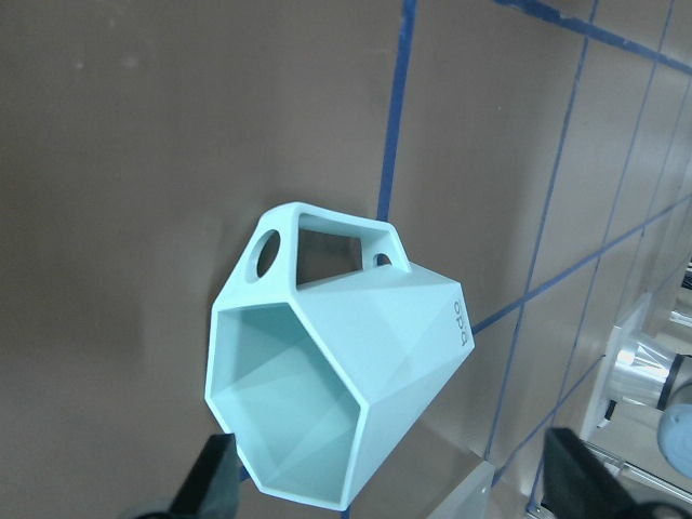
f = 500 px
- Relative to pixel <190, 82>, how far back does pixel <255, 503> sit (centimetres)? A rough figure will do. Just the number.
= 9
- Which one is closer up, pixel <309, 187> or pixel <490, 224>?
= pixel <309, 187>
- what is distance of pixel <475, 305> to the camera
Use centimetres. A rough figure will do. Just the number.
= 40
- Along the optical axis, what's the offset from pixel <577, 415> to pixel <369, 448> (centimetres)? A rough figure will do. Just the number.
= -74
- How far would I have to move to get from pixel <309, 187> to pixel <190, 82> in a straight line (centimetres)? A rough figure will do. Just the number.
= 7
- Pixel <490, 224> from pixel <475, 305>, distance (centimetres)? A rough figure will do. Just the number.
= 7
